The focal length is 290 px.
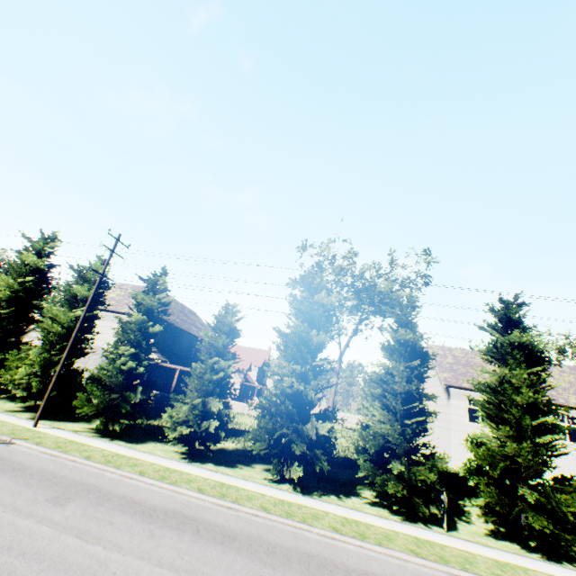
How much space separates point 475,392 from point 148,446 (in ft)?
79.7

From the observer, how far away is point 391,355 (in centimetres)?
1602

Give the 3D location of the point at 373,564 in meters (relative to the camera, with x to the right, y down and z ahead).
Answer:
(2.60, 8.36, 8.70)

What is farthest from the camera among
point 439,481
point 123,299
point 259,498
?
point 123,299

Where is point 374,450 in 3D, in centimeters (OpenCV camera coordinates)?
(428, 801, 1420)

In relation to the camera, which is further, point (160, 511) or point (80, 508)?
point (160, 511)

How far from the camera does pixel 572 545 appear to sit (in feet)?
37.1

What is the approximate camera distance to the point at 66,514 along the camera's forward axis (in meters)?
8.03

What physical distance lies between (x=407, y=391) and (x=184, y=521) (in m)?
11.2

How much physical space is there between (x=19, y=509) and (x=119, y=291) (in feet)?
91.6

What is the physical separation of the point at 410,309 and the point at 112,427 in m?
18.4

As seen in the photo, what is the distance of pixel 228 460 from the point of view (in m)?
16.8

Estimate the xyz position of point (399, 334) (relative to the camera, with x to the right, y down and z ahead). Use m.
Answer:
(6.10, 2.54, 15.81)

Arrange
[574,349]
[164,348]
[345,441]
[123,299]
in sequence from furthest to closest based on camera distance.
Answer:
[574,349]
[123,299]
[164,348]
[345,441]

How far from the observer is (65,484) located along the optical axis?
977cm

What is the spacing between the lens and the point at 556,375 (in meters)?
25.8

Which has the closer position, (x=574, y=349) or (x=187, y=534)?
(x=187, y=534)

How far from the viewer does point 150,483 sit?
37.2ft

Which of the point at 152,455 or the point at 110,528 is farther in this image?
the point at 152,455

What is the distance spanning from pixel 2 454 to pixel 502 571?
18.7 meters

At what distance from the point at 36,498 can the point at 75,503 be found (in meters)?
1.09

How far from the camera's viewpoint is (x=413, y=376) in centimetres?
1505

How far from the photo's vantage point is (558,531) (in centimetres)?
1174
